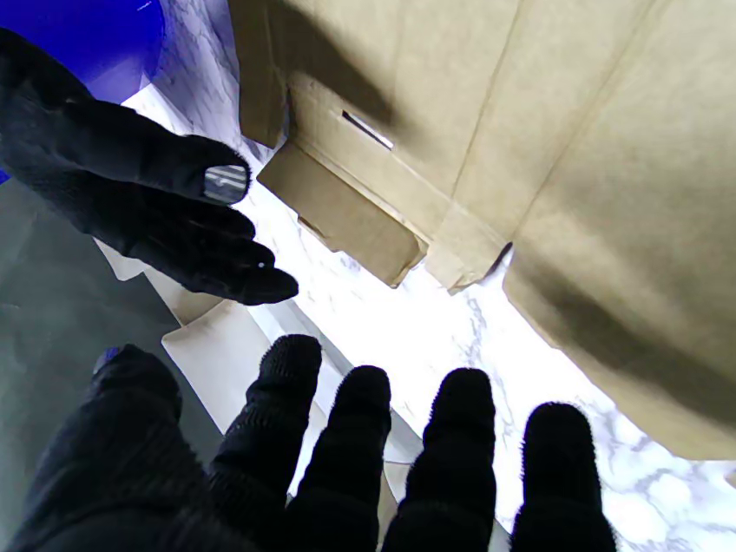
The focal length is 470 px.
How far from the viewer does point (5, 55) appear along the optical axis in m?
0.159

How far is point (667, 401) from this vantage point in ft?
0.582

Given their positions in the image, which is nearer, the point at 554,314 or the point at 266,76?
the point at 554,314

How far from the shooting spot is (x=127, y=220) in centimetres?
21.0

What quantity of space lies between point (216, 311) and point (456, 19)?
2.245 feet

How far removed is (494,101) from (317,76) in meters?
0.094

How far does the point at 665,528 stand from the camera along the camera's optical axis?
0.744 feet

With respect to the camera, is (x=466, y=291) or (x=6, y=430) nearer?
(x=466, y=291)

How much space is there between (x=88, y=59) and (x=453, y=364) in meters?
0.298

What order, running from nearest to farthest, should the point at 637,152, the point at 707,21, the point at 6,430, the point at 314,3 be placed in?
the point at 707,21, the point at 637,152, the point at 314,3, the point at 6,430

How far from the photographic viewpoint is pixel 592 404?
213 mm

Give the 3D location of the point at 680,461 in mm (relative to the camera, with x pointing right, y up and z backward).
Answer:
(117, -71, -193)

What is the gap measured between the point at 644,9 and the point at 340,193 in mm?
150

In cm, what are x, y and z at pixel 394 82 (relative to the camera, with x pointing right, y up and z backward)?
(0.9, 7.2, -18.5)

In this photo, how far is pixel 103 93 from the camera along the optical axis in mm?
333

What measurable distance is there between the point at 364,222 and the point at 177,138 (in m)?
0.097

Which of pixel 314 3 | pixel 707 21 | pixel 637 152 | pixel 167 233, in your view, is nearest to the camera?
pixel 707 21

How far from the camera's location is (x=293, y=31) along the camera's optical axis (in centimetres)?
21.1

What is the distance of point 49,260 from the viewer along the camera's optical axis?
0.717 meters

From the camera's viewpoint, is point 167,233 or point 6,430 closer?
point 167,233

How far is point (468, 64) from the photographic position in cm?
15.5

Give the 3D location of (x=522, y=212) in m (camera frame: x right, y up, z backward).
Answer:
(0.053, 0.022, -0.177)

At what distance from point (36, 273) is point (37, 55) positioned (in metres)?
0.683
